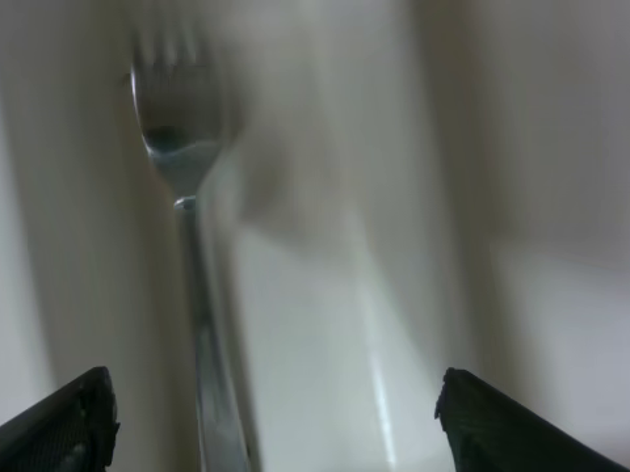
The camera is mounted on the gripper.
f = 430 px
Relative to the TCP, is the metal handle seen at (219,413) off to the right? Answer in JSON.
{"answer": false}
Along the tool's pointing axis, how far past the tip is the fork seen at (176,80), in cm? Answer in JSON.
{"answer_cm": 9.0}
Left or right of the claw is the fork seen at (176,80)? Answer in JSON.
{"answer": "left"}
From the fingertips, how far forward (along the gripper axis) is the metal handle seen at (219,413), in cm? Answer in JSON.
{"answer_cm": 4.0}
